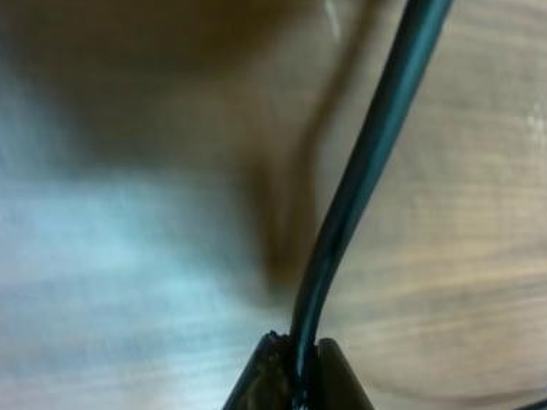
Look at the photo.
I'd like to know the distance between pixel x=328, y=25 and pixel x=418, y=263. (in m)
approx. 0.064m
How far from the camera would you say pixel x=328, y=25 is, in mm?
approx. 59mm
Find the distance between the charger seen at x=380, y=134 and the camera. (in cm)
approx. 7.1cm
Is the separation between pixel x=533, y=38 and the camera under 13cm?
yes
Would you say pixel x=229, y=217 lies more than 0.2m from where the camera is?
no
